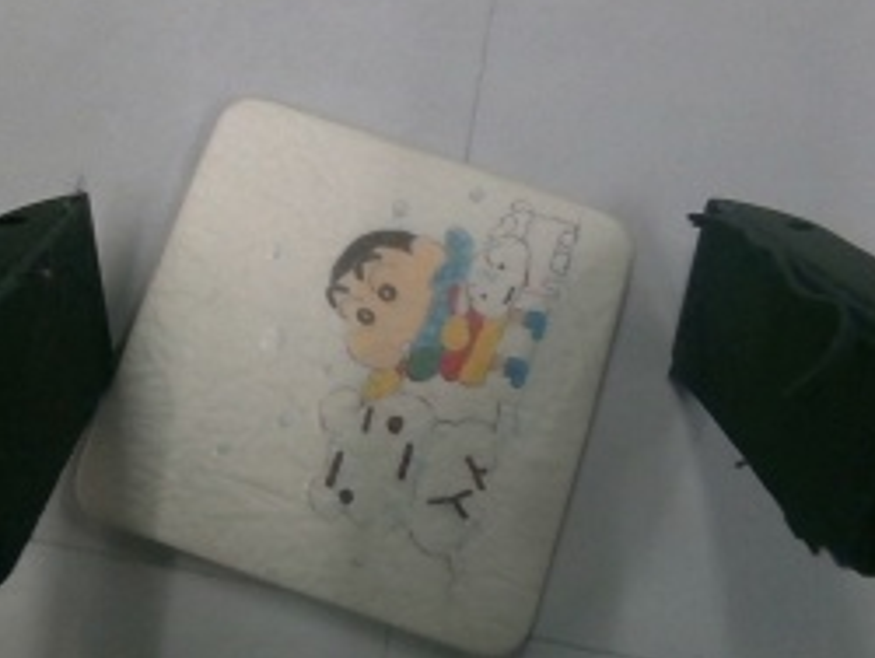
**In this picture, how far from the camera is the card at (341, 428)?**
It's roughly 100mm from the lens.

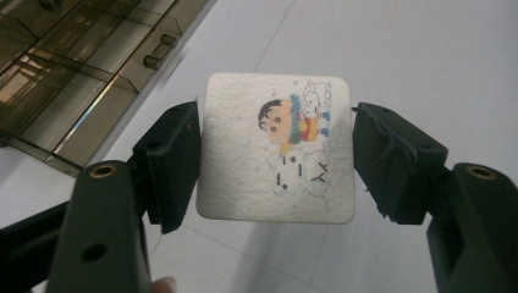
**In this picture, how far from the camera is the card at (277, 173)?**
It's roughly 95mm from the lens.

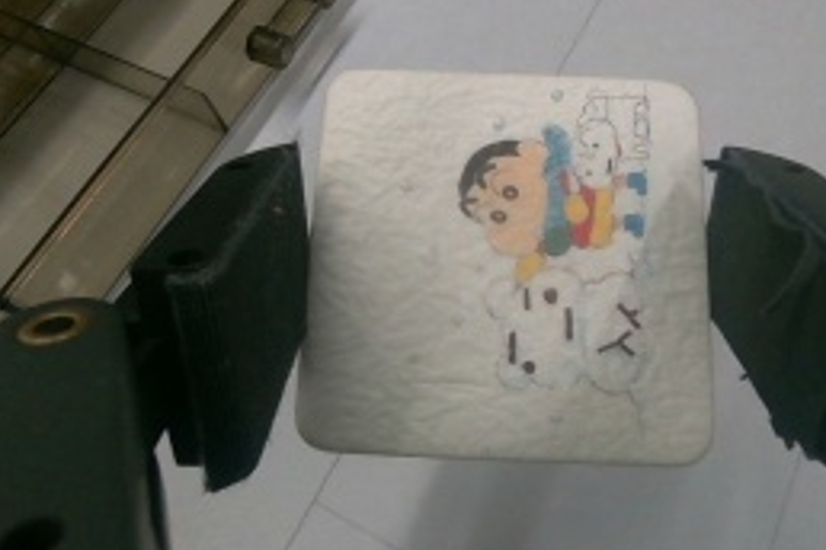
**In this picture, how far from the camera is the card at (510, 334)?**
It's roughly 94mm from the lens.

